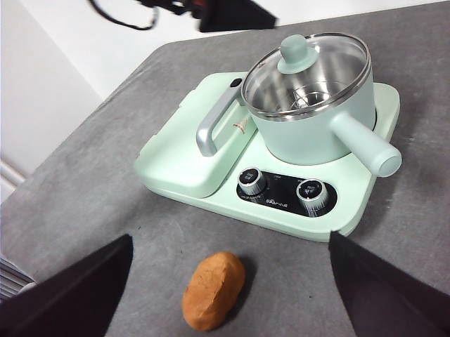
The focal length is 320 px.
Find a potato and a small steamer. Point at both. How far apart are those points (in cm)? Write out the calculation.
Potato: pixel (214, 291), depth ≈ 36.0 cm
Small steamer: pixel (316, 119), depth ≈ 35.2 cm
Gap in the image plane ≈ 22.4 cm
Depth gap = 36.0 − 35.2 = 0.8 cm
Total distance = √(gap in the image plane² + depth gap²) = √(22.4² + 0.8²) = 22.4 cm
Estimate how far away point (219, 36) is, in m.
0.954
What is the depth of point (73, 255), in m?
0.564
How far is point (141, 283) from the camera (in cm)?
46.4
